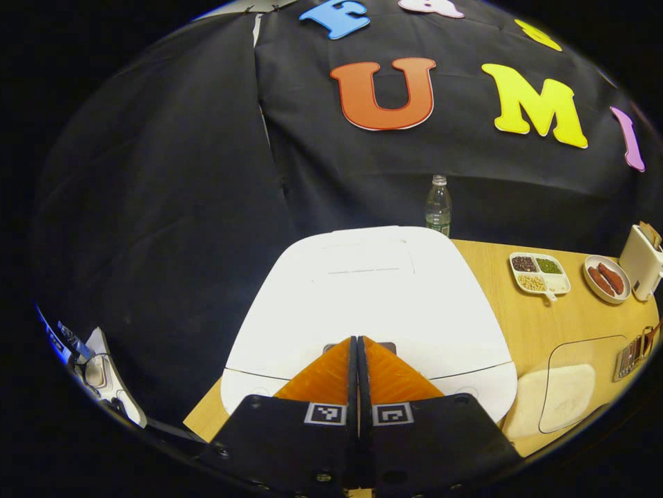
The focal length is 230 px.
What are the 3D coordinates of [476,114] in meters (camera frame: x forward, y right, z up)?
(0.375, 0.354, 0.405)

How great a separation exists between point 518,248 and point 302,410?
1.972ft

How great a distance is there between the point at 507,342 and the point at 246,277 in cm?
74.2

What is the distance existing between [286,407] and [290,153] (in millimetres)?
750

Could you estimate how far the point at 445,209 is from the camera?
0.395m

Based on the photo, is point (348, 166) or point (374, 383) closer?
point (374, 383)

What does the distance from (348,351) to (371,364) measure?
2.2cm

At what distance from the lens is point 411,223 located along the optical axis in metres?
0.603

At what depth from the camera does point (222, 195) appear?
1.950 ft

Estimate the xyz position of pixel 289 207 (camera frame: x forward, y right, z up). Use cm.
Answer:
(78.2, -15.5, 16.8)

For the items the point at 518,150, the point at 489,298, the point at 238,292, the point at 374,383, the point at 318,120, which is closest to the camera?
the point at 374,383

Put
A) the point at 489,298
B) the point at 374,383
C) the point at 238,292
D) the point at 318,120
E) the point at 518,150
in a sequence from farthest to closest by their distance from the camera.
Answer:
the point at 238,292
the point at 318,120
the point at 518,150
the point at 489,298
the point at 374,383

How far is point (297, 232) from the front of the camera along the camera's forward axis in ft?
2.693

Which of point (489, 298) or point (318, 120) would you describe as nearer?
point (489, 298)

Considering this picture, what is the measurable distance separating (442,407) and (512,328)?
32.1 cm

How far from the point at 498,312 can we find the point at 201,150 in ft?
2.755

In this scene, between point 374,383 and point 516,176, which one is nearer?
point 374,383

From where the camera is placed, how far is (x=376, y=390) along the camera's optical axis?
85 mm

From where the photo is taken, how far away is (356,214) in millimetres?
663

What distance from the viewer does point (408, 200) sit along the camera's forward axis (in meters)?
0.574

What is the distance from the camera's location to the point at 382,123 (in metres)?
0.496

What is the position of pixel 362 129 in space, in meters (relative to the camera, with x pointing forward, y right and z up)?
(0.526, 0.075, 0.376)

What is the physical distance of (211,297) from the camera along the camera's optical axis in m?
0.629
